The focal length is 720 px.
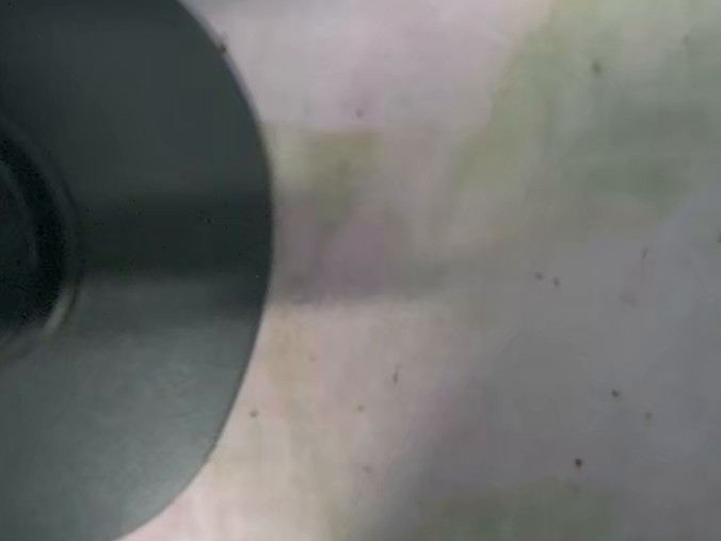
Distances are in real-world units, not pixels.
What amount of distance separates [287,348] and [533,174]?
0.134ft

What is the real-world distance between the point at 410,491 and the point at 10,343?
56mm

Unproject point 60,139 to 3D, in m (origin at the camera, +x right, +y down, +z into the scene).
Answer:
(-0.037, -0.015, 0.109)

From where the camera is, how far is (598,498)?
0.096 m

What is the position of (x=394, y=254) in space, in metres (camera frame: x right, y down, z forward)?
(0.006, -0.002, 0.100)

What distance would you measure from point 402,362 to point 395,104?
0.032m

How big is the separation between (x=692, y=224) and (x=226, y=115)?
63 millimetres

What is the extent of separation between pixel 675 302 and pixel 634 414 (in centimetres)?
1.6

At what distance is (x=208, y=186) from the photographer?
0.105 m

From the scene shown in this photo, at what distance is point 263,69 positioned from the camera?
102 millimetres

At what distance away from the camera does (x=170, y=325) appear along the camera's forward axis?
108 millimetres

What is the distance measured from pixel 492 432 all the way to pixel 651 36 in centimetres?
5.4

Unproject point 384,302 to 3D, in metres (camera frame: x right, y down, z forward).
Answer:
(0.004, 0.005, 0.101)

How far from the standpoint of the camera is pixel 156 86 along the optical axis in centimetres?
10.5

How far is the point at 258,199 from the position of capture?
0.104 meters

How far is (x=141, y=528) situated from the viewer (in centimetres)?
11.3

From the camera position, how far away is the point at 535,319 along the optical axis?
0.096 metres

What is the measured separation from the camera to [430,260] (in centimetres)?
9.9
